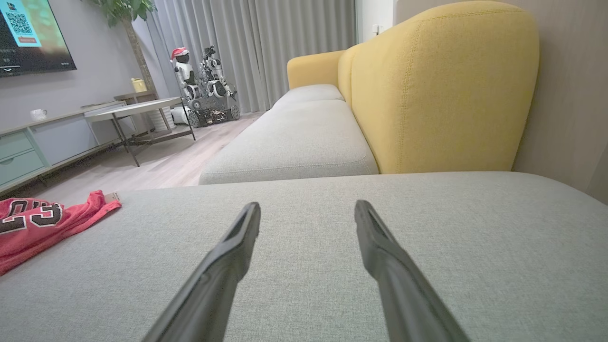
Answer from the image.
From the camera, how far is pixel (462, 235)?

From where the picture was taken, pixel (462, 235) is about 28.8 cm away.

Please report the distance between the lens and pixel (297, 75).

In this image, the depth of pixel (297, 75) is roughly 280.1 cm.

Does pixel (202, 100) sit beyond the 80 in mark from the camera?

Yes.

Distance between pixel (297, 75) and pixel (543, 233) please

From pixel (297, 75) to pixel (543, 233) it is 292.7 cm.

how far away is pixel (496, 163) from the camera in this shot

From the viewpoint of this photo, pixel (496, 163) is 56.6 cm away.

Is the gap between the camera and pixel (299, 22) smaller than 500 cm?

Yes.

